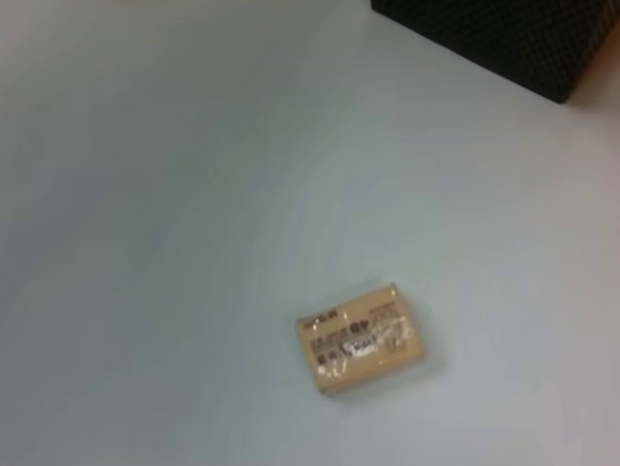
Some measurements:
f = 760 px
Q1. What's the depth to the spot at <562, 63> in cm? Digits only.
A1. 22.4

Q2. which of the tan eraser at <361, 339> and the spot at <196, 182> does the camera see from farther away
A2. spot at <196, 182>

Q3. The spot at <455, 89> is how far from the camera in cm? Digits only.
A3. 24.8

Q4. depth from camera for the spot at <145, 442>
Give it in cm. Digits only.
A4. 22.7

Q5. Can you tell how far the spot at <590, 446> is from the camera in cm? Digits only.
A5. 21.1

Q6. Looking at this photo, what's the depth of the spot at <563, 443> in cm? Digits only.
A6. 21.2

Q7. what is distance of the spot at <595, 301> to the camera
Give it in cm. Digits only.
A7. 22.2

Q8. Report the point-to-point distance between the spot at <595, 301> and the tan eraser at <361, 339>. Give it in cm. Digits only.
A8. 6.8

